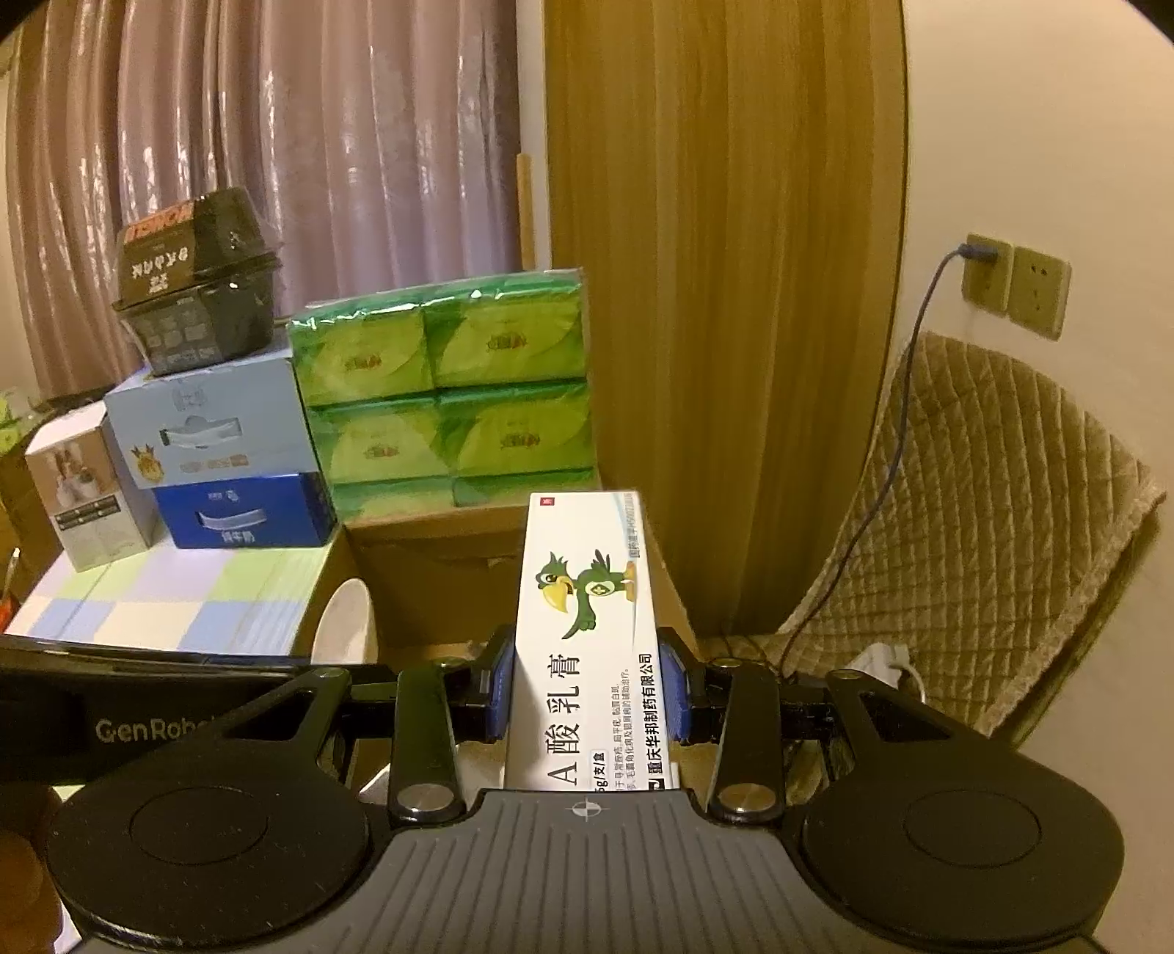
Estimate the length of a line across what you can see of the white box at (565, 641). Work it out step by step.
Actual span ~ 3.5 cm
Opposite edges: (516, 642), (656, 640)
Span in pixels = sqrt((656 - 516)**2 + (642 - 640)**2) = 140 px
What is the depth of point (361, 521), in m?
0.37
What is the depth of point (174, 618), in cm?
45.7
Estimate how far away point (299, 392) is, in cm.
46.8
